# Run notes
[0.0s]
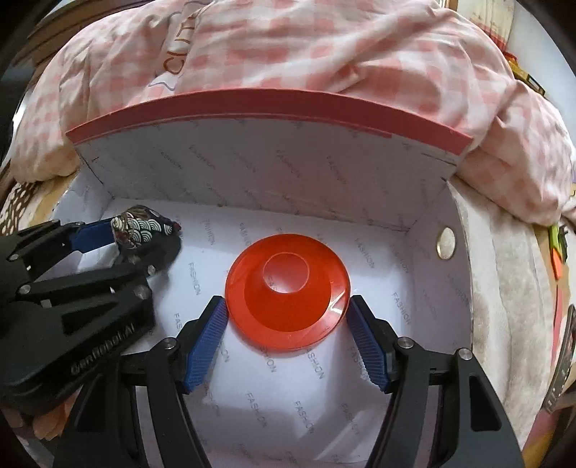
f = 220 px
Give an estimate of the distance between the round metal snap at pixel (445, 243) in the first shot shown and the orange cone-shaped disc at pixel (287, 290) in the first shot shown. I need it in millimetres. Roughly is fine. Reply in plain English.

About 92 mm.

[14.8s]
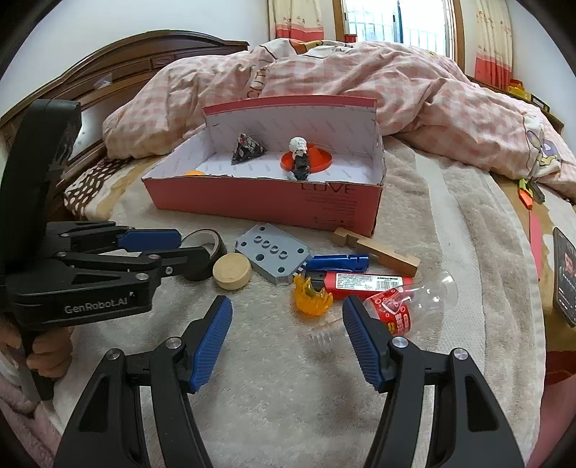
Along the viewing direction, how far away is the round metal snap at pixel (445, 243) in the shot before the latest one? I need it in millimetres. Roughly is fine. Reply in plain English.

100 mm.

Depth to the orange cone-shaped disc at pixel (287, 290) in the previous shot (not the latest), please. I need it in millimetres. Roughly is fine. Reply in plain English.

Its depth is about 112 mm.

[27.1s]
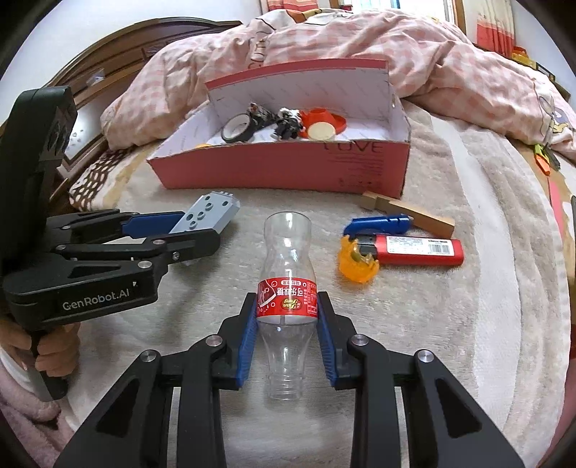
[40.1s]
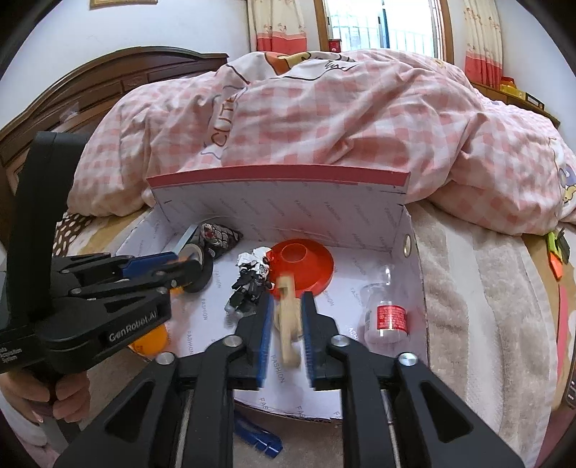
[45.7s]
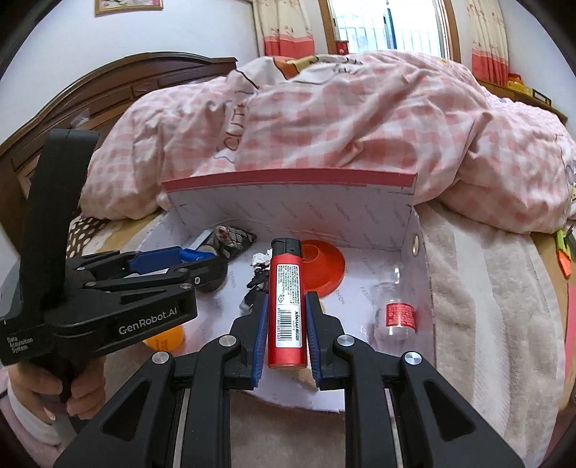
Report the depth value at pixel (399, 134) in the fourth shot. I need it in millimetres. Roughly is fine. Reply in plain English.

Looks like 200 mm.

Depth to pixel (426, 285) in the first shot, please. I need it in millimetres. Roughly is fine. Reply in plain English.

Depth: 115 mm.

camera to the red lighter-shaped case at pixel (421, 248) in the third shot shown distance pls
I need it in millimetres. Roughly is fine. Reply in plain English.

The camera is 126 mm from the red lighter-shaped case at pixel (421, 248) in the third shot shown.

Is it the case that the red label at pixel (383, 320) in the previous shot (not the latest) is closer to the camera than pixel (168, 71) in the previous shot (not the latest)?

yes

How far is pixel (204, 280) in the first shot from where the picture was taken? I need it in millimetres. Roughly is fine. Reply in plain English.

Close to 133 mm.

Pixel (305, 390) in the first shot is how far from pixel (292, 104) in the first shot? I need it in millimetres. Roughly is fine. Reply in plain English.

About 145 mm apart.

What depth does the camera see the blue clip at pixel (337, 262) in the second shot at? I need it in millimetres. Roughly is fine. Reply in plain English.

It's roughly 166 mm from the lens.

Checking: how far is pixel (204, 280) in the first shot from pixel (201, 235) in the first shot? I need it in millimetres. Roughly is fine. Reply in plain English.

approx 34 mm

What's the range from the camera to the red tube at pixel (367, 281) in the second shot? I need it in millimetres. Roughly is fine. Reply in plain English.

It's about 150 mm away.

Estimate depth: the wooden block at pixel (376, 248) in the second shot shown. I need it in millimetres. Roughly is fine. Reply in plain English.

I'd estimate 165 mm.

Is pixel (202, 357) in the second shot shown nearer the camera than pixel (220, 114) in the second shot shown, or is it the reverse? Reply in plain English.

Pixel (202, 357) in the second shot shown sits closer.

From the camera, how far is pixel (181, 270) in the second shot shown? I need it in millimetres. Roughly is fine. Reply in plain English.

About 139 mm.

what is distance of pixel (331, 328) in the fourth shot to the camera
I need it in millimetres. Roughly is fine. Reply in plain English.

90 mm, roughly.

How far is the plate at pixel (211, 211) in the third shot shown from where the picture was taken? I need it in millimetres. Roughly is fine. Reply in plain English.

Its depth is about 167 mm.

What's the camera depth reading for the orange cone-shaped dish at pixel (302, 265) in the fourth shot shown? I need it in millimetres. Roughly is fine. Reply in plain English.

About 188 mm from the camera.

